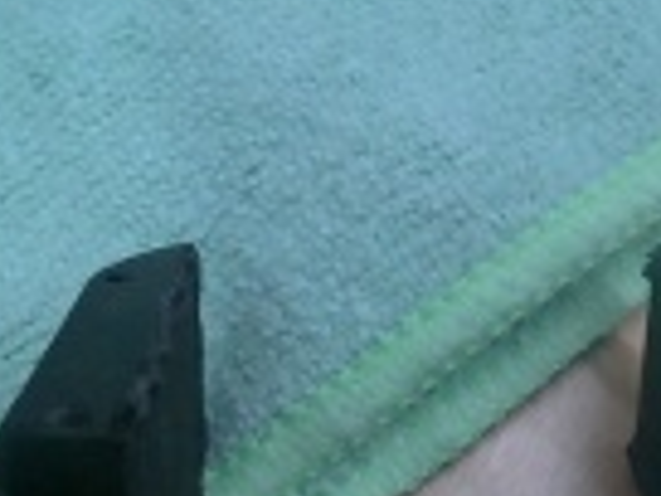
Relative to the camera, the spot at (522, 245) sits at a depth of 3.9in.
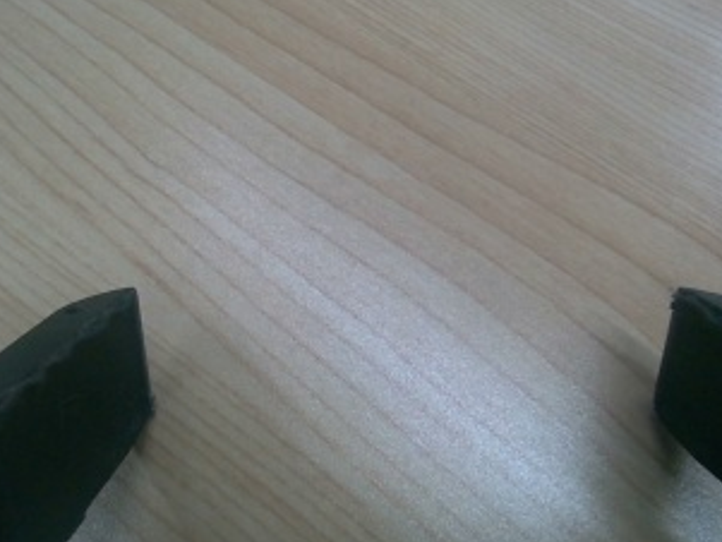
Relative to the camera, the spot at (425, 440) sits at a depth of 3.7in.
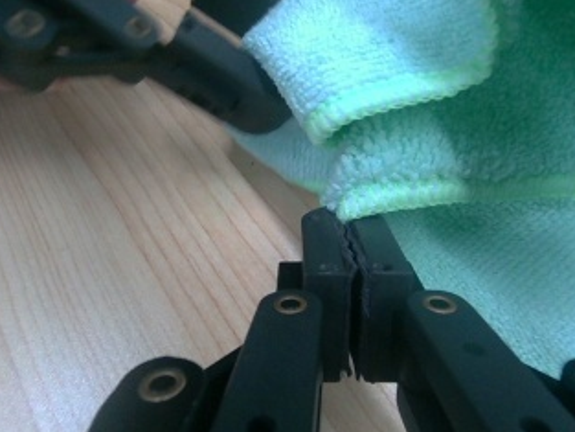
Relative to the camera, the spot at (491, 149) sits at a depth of 3.5in.
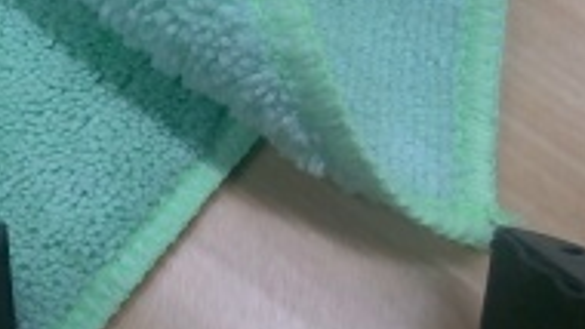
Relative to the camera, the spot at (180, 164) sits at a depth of 4.0in.
